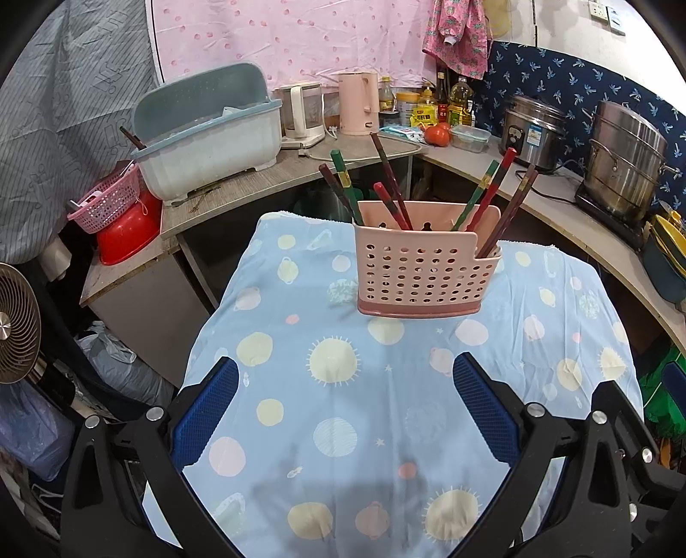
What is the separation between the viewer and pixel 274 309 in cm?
38.2

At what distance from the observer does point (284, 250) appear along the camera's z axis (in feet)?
1.512

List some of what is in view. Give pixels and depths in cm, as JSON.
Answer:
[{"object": "chopsticks", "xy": [391, 204], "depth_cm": 23.0}, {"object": "pink holder", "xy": [422, 271], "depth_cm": 30.0}, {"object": "worktop", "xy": [343, 408], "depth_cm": 27.6}]

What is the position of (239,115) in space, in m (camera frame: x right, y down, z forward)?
(-0.243, -0.379, 0.495)

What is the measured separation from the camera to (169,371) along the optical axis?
2.530ft

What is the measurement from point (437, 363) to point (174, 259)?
0.632 m

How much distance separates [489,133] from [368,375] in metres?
1.001

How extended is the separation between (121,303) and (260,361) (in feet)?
1.791

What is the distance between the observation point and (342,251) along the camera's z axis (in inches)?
17.48

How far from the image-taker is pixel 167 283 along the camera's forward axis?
1.956 feet

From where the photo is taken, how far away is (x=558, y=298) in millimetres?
342

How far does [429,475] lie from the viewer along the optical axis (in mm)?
208

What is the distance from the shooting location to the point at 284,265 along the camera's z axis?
16.79 inches

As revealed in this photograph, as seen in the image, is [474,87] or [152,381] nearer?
[152,381]

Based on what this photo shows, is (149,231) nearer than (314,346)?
No

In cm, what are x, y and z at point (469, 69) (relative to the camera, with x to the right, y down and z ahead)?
(58.8, -97.8, 83.6)

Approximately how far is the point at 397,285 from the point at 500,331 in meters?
0.169

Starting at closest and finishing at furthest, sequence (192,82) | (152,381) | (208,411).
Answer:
(208,411) < (192,82) < (152,381)
